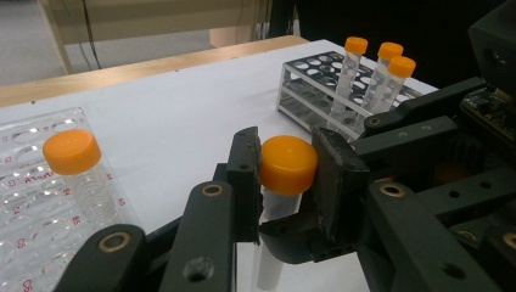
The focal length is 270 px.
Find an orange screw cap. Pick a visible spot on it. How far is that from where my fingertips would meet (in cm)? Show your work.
Where the fingertips would meet: pixel (281, 150), depth ≈ 11.2 cm
Orange screw cap: pixel (402, 63), depth ≈ 22.7 cm
Ahead = object depth − fingertip depth = 22.7 − 11.2 = 11.5 cm
Right of the fingertips ≈ 11.5 cm
Down from the fingertips ≈ -7.3 cm
Straight-line distance = √(ahead² + right² + down²) = √(11.5² + 11.5² + (-7.3)²) = 17.8 cm
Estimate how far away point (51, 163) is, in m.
0.115
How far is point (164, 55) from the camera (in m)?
2.026
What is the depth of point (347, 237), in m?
0.081
